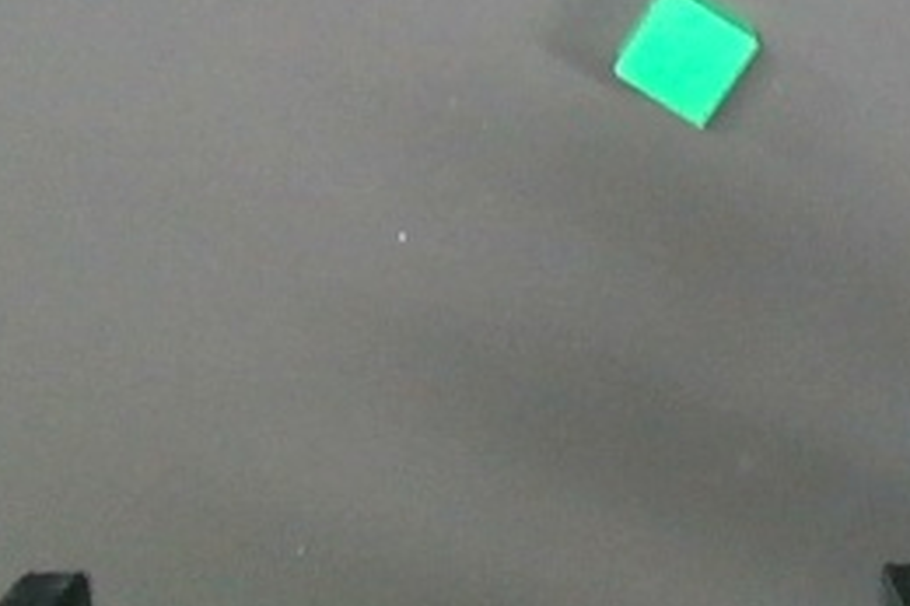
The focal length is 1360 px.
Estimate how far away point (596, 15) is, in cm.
49.0
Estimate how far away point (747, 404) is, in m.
0.53
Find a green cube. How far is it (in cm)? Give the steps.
Location: (687, 50)
Opposite edges: (639, 22), (737, 83)
Size in pixels = √((737 − 639)² + (83 − 22)²) = 115 px
Real size ≈ 3.9 cm
Depth = focal length × real size ÷ size in pixels = 1360 × 3.9 ÷ 115 = 46.1 cm
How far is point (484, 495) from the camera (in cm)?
54.5
